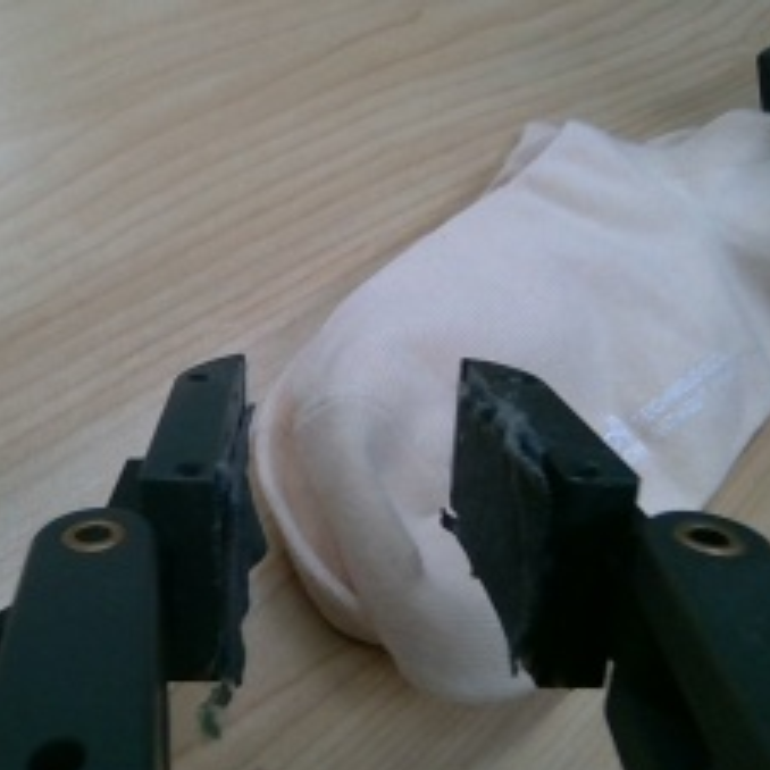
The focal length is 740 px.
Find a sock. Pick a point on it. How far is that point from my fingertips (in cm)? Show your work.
Where the fingertips would meet: pixel (342, 458), depth ≈ 11.4 cm
Sock: pixel (597, 321), depth ≈ 16.2 cm
Ahead = object depth − fingertip depth = 16.2 − 11.4 = 4.8 cm
Right of the fingertips ≈ 6.0 cm
Down from the fingertips ≈ -2.7 cm
Total distance = √(ahead² + right² + down²) = √(4.8² + 6.0² + (-2.7)²) = 8.1 cm
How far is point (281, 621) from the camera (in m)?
0.130
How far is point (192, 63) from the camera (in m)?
0.211
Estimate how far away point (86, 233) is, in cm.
16.9
